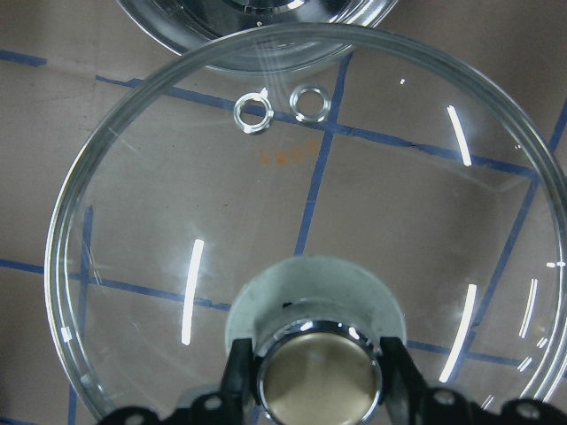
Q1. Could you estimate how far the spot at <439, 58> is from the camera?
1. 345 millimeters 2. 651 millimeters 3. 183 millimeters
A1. 3

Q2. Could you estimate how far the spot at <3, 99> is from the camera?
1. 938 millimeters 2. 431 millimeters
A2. 2

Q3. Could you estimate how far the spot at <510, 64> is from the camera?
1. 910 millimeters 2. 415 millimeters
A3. 2

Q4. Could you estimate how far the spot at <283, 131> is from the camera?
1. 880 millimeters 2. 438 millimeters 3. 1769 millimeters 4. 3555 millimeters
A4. 2

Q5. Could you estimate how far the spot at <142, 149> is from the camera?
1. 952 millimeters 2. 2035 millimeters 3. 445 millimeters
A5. 3

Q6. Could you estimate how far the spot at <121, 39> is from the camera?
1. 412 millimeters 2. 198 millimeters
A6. 1

